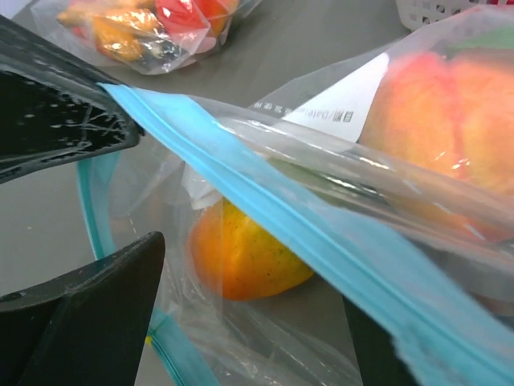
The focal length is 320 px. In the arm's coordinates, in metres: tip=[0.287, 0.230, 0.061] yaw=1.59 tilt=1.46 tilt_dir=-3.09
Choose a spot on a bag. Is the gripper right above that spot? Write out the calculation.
Bag: pixel (156, 36)
Spot straight below the gripper: (248, 238)
Error right in the picture ~ -0.088 m
Error up in the picture ~ 0.209 m
Picture right, in the arm's axes = (cos(yaw), sin(yaw)) = (cos(1.59), sin(1.59)) = (-0.019, 1.000)
Picture up, in the arm's axes = (-sin(yaw), cos(yaw)) = (-1.000, -0.019)
Move = error right * picture right + error up * picture up = -0.088 * (-0.019, 1.000) + 0.209 * (-1.000, -0.019) = (-0.207, -0.092) m
Target = tip + move = (0.287, 0.230) + (-0.207, -0.092) = (0.080, 0.138) m
Length of the move = sqrt((-0.207)**2 + (-0.092)**2) = 0.227 m
Lined up (within 0.02 m)? 0.227 >= 0.02, so no
